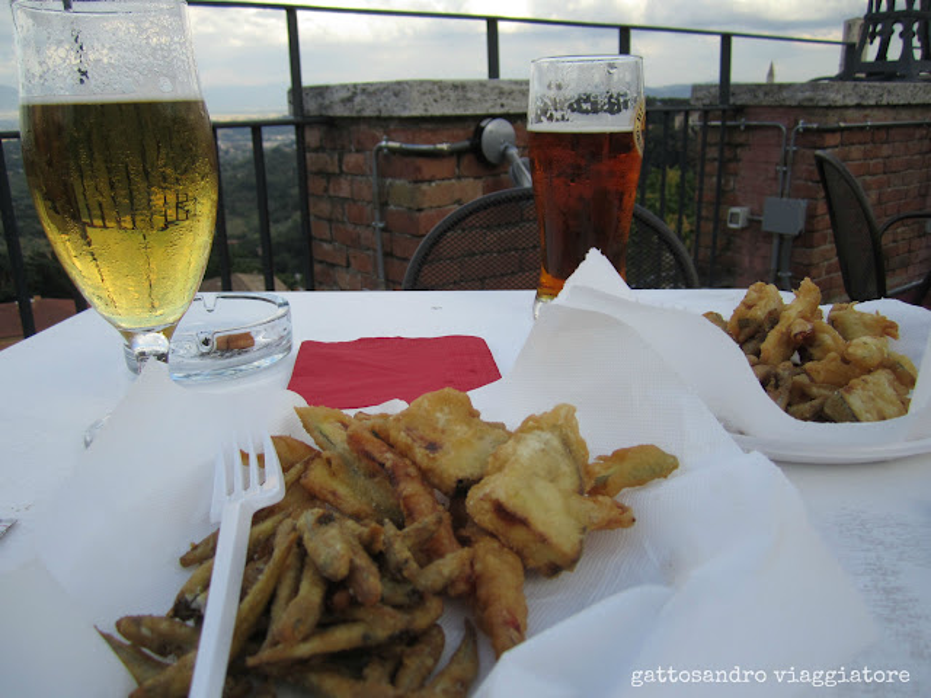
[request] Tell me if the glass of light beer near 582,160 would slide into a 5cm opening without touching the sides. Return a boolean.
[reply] false
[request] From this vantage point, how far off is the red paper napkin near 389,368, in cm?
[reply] In camera coordinates, the red paper napkin near 389,368 has a depth of 67.1cm.
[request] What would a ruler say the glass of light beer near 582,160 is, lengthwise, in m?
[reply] From one end to the other, the glass of light beer near 582,160 is roughly 0.178m.
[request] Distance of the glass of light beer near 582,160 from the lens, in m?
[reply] Measured from the camera, the glass of light beer near 582,160 is 0.709m away.
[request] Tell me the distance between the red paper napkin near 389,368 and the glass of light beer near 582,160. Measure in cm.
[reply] The real-world distance between the red paper napkin near 389,368 and the glass of light beer near 582,160 is approximately 19.2cm.
